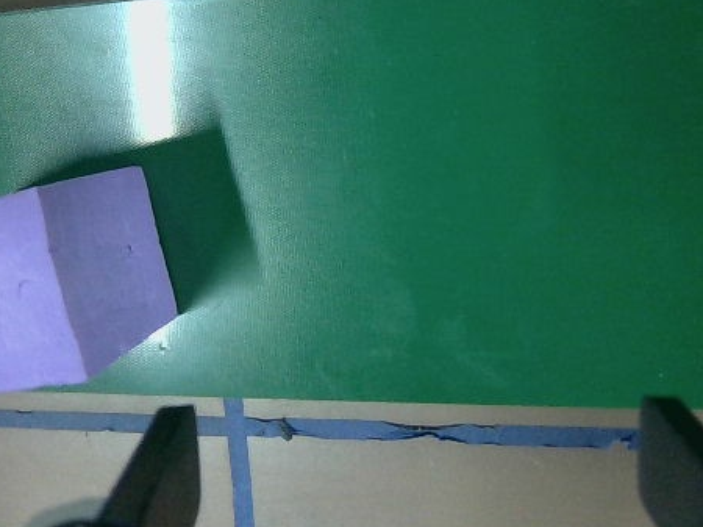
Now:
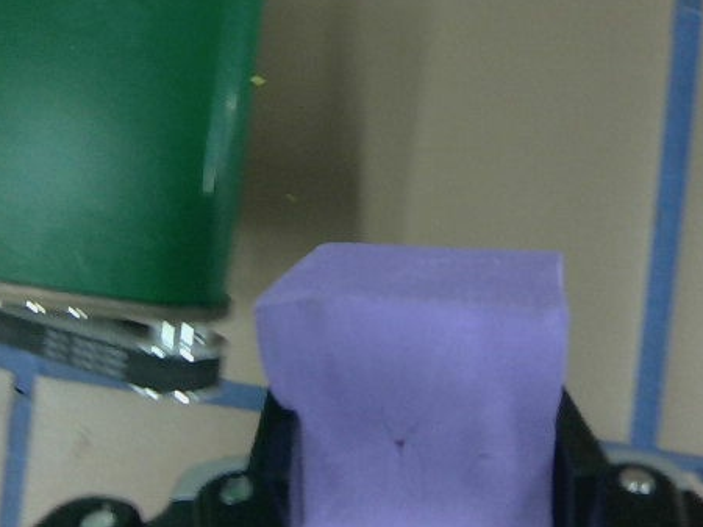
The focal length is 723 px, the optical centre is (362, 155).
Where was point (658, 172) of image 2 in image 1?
out of view
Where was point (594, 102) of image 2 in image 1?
out of view
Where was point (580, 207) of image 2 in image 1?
out of view
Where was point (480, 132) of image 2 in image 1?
out of view
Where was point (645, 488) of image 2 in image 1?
on the gripper
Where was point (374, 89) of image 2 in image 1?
out of view
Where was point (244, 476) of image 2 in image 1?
on the gripper
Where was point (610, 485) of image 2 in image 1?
on the gripper
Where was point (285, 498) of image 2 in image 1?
on the gripper
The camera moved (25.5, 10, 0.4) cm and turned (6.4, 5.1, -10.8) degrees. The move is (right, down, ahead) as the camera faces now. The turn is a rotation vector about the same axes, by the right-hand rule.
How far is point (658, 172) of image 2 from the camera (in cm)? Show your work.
Match in image 1: out of view, so can't triangulate
Estimated depth: about 25.7 cm
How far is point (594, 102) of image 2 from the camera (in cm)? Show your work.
Match in image 1: out of view, so can't triangulate
Estimated depth: about 26.0 cm
